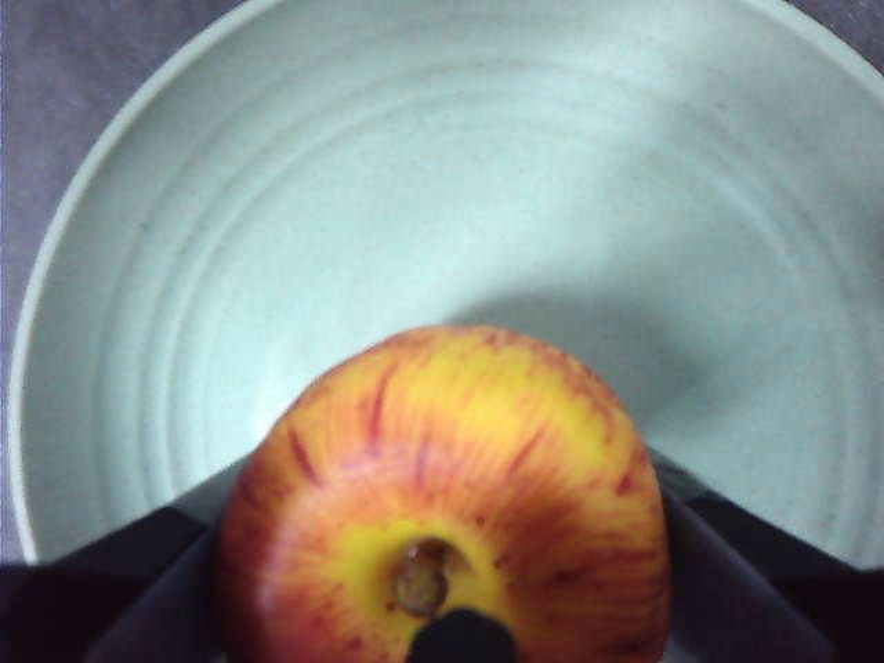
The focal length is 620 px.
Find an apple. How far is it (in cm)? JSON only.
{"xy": [459, 468], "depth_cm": 7.7}
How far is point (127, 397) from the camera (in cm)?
14.4
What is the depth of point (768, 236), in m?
0.124
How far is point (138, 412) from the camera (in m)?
0.146
